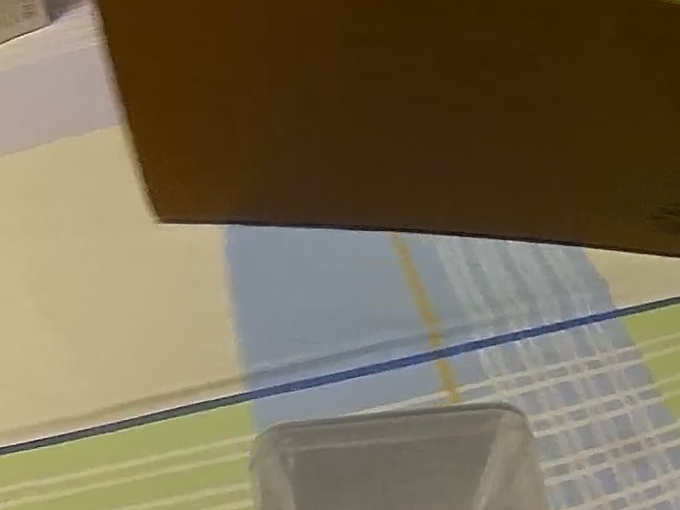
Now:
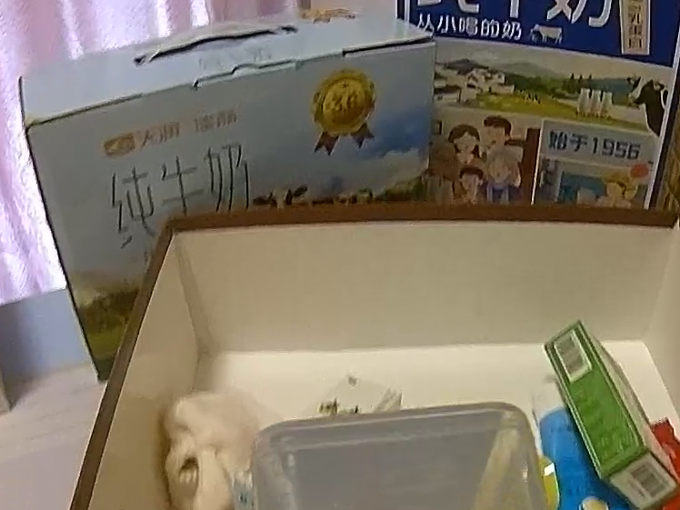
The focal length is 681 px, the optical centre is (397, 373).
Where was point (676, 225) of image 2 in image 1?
out of view
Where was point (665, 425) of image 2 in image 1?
out of view
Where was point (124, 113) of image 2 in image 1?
out of view
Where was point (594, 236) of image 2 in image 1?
out of view
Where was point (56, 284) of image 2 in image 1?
hidden
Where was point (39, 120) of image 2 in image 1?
out of view
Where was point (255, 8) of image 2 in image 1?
out of view
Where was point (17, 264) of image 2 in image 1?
hidden
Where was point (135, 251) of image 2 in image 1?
out of view
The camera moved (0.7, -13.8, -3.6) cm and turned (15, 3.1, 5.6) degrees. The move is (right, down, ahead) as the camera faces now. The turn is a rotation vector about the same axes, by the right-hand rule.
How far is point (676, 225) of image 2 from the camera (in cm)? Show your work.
In image 1: out of view, so can't triangulate
Depth by eye ~ 43.5 cm
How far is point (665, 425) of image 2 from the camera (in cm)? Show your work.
In image 1: out of view, so can't triangulate
Depth by eye ~ 43.5 cm
